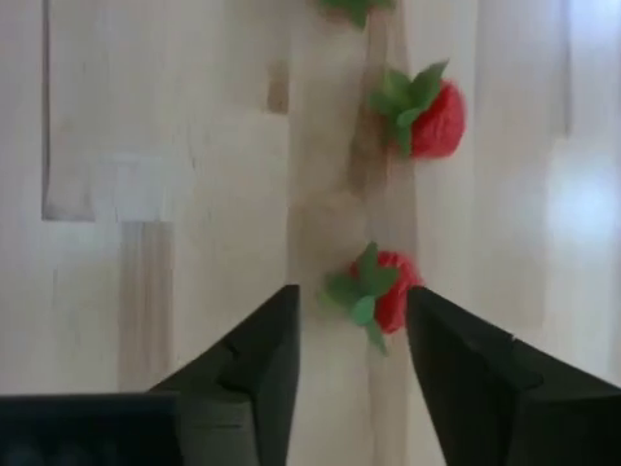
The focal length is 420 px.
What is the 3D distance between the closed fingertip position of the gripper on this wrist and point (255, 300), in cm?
7.4

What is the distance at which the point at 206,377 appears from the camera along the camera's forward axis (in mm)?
62

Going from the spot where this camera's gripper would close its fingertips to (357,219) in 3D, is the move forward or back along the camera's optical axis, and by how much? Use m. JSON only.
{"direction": "forward", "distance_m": 0.072}

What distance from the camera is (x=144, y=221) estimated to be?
6.30 inches

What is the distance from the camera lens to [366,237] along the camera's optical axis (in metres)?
0.182

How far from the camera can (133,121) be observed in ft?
0.521

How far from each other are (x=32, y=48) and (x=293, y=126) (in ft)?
0.312

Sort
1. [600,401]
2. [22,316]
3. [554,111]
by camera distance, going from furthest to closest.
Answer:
[554,111], [22,316], [600,401]

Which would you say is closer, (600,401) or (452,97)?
(600,401)

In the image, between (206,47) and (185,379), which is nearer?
(185,379)

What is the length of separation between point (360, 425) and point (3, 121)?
18.3cm

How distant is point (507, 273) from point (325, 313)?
93 millimetres

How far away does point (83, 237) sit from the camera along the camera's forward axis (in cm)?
15.3

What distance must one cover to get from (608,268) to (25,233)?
0.875 ft

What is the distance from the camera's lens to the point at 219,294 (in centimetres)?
17.0

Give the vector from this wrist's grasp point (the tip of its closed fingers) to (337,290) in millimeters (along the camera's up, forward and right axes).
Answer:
(-6, 66, -3)

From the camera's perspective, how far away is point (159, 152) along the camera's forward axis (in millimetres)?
162

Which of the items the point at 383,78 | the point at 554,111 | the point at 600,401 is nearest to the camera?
the point at 600,401

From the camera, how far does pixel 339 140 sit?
0.178 meters

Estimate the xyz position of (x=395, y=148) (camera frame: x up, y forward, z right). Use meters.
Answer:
(0.037, 0.182, 0.037)

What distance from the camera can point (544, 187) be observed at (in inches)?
7.97

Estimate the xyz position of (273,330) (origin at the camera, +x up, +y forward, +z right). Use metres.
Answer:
(-0.018, 0.078, -0.007)

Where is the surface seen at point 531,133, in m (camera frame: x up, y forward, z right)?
(0.048, 0.200, 0.107)

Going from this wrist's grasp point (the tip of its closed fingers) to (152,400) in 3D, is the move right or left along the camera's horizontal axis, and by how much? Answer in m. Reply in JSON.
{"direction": "left", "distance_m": 0.027}

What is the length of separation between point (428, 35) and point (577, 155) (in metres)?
0.098

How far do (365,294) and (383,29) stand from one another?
0.371 feet
